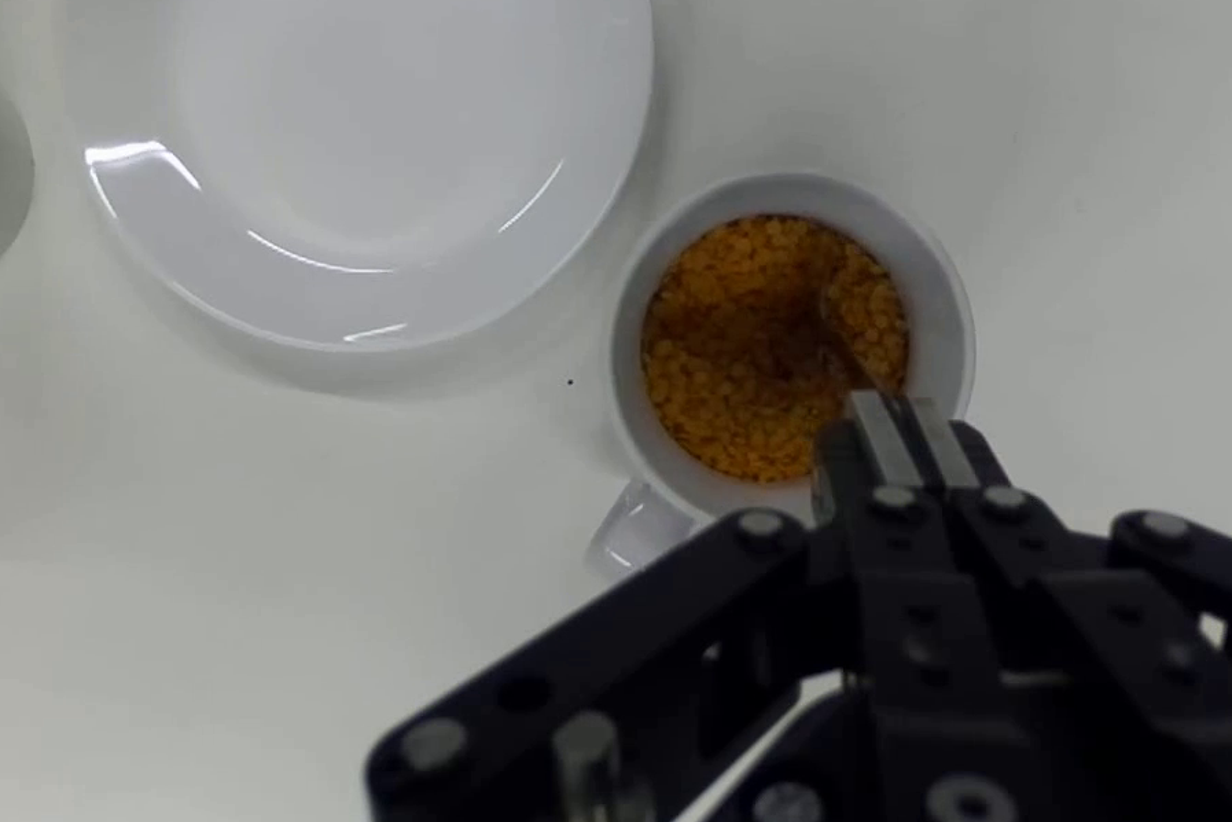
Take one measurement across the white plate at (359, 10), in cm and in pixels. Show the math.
Actual span: about 18.7 cm
Opposite edges: (67, 98), (647, 98)
Span in the image = 647 - 67 = 580 px
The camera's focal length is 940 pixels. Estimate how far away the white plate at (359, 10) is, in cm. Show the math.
Distance = focal length * actual span / span in the image = 940 * 18.7 / 580 = 30.3 cm
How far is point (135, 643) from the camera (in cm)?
31.8
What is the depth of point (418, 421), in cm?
31.8
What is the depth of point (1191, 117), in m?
0.317
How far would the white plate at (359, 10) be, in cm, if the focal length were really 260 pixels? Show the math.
Distance = focal length * actual span / span in the image = 260 * 18.7 / 580 = 8.4 cm
